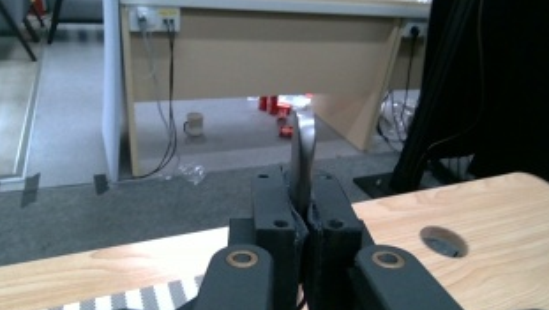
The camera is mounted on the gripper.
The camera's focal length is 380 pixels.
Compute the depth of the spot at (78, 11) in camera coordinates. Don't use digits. Three hundred nine centimetres
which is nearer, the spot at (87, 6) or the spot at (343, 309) The spot at (343, 309)
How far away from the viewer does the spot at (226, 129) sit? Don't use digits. Two hundred nine centimetres
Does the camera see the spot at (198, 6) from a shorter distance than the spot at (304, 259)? No
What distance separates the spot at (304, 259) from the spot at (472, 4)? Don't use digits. One hundred forty-six centimetres
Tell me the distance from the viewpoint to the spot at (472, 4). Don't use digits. One hundred thirty centimetres
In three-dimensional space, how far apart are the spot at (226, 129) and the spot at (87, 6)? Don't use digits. One hundred ninety-three centimetres
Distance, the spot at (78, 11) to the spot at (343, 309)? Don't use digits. Three hundred sixty-two centimetres
